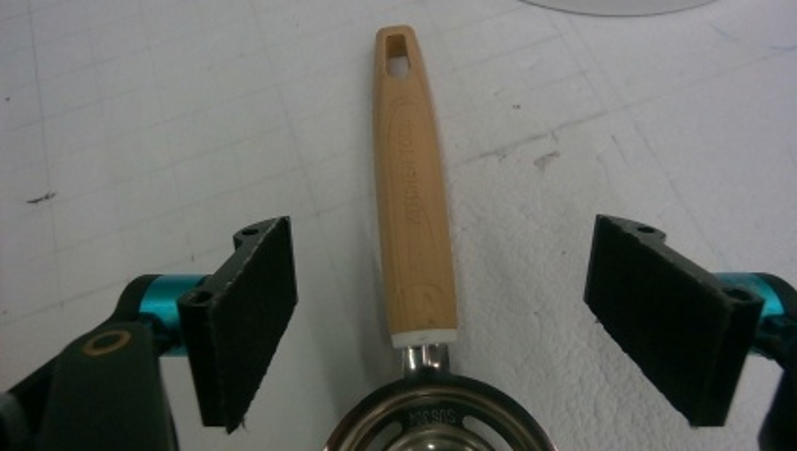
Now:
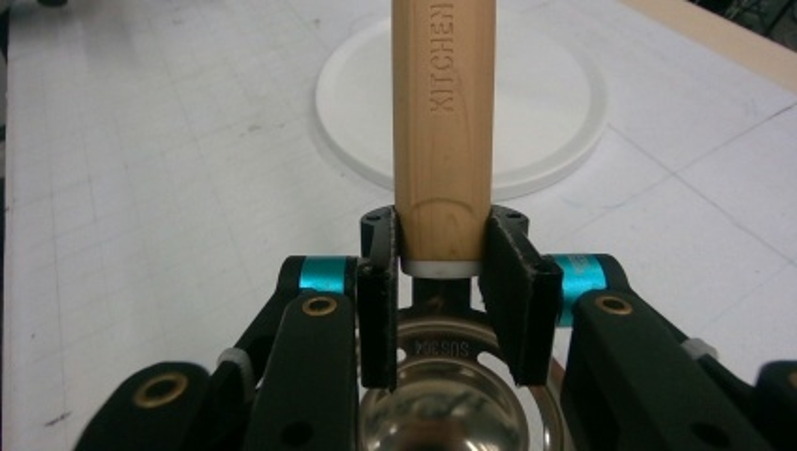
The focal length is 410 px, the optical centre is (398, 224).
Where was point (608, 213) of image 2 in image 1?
[778, 54]
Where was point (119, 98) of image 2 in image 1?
out of view
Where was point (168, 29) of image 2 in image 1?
out of view
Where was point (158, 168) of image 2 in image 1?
out of view
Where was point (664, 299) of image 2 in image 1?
out of view
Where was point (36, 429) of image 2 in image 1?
[21, 206]
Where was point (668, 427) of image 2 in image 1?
on the gripper
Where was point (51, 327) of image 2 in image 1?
[30, 94]
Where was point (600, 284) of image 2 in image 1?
on the gripper
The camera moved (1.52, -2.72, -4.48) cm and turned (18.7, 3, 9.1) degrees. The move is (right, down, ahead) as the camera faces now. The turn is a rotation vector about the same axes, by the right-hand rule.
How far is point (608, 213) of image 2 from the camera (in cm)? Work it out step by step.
Match in image 1: (778, 54)
Lens distortion: small
With the camera's turn undone = (778, 54) rotated by (-18.7, -3, -9.1) degrees = (691, 152)
Parallax in x = 691 − 608 = 83 px
Pixels from centre = 691 − 398 = 293 px
Depth = (focal length × move right − pixels from centre × move ahead) ÷ parallax = (410 × 1.52 − 293 × (-4.48)) ÷ 83 = (623.2 − (-1312.64)) ÷ 83 = 1935.84 ÷ 83 = 23.3 cm
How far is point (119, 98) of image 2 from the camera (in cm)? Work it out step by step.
Match in image 1: out of view, so can't triangulate
Depth by eye ≈ 32.1 cm
